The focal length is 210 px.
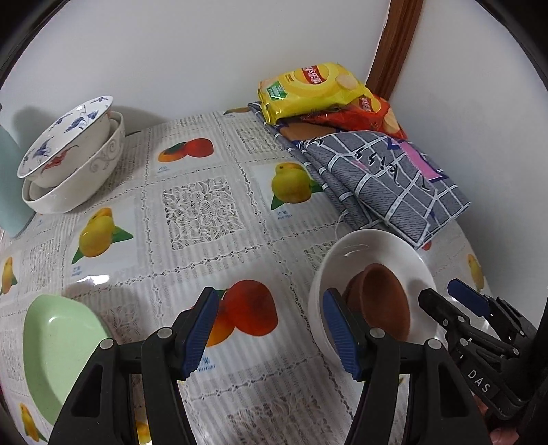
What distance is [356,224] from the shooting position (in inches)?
8.66

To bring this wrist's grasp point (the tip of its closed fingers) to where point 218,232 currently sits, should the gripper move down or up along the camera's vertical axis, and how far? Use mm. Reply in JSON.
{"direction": "up", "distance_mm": 41}

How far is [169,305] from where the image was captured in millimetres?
165

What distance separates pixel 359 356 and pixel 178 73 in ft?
1.403

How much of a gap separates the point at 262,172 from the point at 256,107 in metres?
0.176

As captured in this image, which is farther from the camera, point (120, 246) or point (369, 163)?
point (369, 163)

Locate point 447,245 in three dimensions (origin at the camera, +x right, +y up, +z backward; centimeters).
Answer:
(27.4, -1.1, -24.2)

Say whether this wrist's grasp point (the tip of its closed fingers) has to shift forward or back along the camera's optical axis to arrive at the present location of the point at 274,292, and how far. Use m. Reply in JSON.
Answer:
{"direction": "forward", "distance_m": 0.054}

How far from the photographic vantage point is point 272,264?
7.85 inches

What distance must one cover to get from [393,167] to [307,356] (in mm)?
273

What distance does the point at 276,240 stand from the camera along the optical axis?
21.3 centimetres

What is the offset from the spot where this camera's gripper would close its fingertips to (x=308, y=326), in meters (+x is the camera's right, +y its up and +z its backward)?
(0.034, -0.043, -0.044)

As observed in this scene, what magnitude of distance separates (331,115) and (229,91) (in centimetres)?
19.9

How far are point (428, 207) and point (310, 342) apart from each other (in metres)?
0.236

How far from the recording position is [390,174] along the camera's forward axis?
0.833 ft

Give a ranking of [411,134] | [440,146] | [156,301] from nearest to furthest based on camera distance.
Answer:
[156,301] < [440,146] < [411,134]

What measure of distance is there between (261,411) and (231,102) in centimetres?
47.5

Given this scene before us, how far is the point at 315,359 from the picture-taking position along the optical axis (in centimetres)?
15.9

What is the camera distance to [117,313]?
0.493ft

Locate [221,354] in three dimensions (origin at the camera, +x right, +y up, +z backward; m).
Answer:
(-0.040, -0.096, -0.152)

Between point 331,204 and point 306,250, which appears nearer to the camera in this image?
point 306,250

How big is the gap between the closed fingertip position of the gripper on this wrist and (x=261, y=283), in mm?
56

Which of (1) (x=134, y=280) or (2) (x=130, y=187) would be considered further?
(2) (x=130, y=187)

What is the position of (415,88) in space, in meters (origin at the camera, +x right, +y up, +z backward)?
(0.361, 0.374, -0.328)

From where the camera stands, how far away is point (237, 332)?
163 millimetres

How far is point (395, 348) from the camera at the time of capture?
0.061 m

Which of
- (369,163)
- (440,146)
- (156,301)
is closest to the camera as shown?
(156,301)
